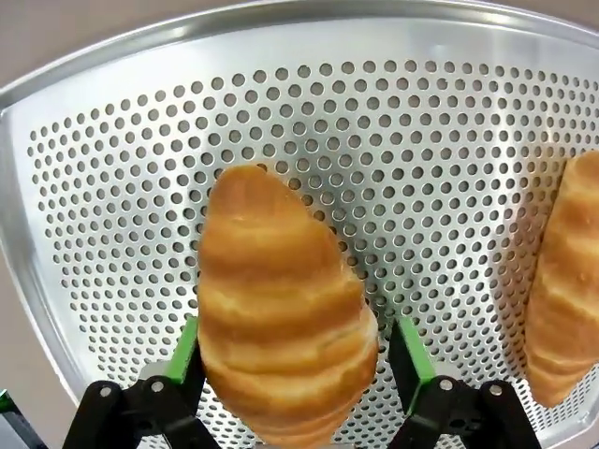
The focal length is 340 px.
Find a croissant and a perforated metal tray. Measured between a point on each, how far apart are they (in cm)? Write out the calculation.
Croissant: at (287, 331), depth ≈ 10.5 cm
Perforated metal tray: at (423, 123), depth ≈ 12.4 cm
Gap across the image ≈ 9.1 cm
Depth gap = 12.4 − 10.5 = 1.9 cm
Straight-line distance = √(gap across the image² + depth gap²) = √(9.1² + 1.9²) = 9.3 cm
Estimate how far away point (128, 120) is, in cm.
12.2
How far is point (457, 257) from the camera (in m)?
0.141
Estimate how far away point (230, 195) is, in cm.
10.8
